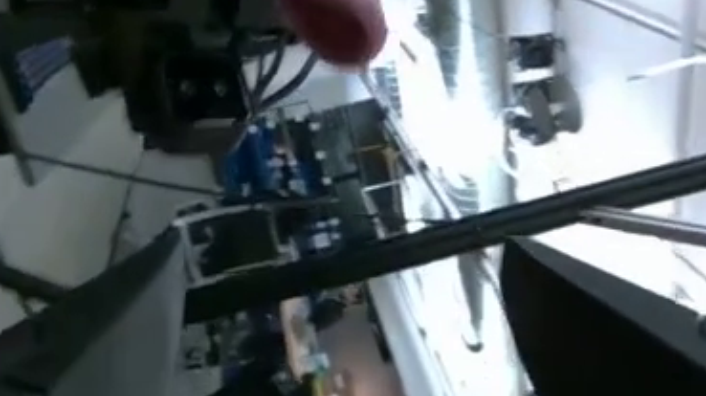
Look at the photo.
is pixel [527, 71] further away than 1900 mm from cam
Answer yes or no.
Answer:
yes
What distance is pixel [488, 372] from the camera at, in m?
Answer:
5.601 m
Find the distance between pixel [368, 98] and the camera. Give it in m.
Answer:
5.993 m
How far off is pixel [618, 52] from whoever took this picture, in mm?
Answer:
3482 mm
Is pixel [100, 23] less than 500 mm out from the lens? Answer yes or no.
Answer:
yes
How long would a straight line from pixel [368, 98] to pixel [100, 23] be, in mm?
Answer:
5780 mm
